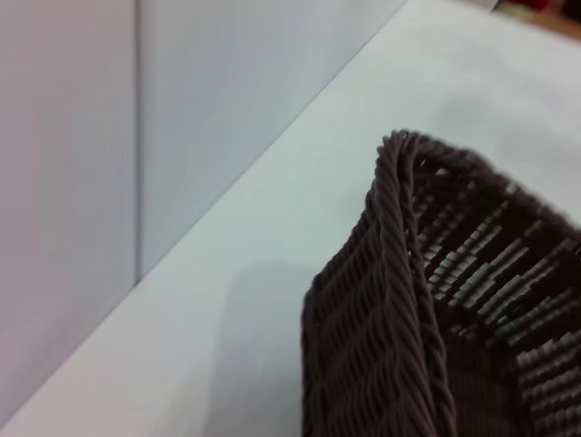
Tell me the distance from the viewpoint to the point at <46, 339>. 12.4 inches
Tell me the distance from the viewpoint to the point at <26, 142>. 9.3 inches
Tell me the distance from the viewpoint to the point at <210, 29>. 13.1 inches
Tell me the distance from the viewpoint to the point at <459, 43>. 28.2 inches
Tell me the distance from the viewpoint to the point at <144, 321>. 14.7 inches
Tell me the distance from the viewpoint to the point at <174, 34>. 11.9 inches
